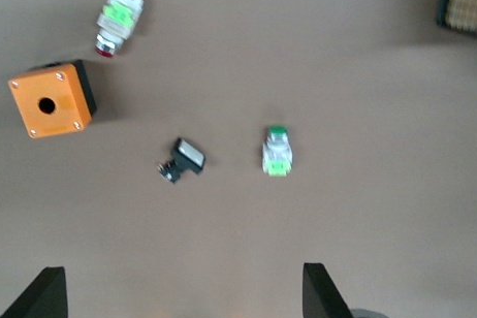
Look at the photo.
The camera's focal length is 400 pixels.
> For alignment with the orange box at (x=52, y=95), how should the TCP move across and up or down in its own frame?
left by 184 millimetres / up by 65 millimetres
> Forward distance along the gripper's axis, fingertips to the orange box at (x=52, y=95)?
324 millimetres
